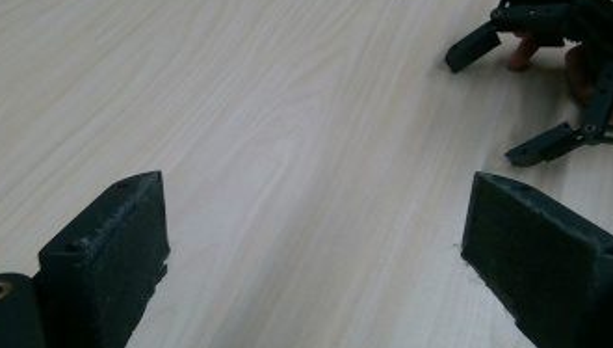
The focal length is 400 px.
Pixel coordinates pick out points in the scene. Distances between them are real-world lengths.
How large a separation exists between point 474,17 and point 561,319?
1.194 ft

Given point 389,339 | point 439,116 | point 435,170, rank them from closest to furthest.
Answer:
1. point 389,339
2. point 435,170
3. point 439,116

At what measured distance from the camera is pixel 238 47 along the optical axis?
331 mm

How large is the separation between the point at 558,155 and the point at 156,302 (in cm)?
26.1

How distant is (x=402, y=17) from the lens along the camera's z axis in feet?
1.21

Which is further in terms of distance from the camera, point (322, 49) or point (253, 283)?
point (322, 49)

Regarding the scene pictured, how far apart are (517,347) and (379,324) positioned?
0.246 ft

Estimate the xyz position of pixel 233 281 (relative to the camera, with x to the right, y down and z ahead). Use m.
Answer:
(-0.042, 0.062, 0.229)

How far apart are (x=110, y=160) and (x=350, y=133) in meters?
0.17

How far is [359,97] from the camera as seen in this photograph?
1.025ft

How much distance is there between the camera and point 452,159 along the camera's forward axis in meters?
0.29

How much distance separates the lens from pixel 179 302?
0.22 meters

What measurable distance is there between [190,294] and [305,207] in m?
0.09

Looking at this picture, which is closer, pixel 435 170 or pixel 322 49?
pixel 435 170

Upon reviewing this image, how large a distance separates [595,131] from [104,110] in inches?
12.65

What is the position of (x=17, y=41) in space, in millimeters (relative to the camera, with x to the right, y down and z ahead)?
(-239, -109, 316)

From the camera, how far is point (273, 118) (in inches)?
11.60

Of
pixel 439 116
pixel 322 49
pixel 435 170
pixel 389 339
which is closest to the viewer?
pixel 389 339

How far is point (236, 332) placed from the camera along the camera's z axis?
0.22 m

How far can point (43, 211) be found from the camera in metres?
0.24

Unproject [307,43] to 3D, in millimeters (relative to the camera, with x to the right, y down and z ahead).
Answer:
(0, -110, 340)

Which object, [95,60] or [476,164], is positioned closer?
[476,164]

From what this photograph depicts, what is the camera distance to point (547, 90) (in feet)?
1.09
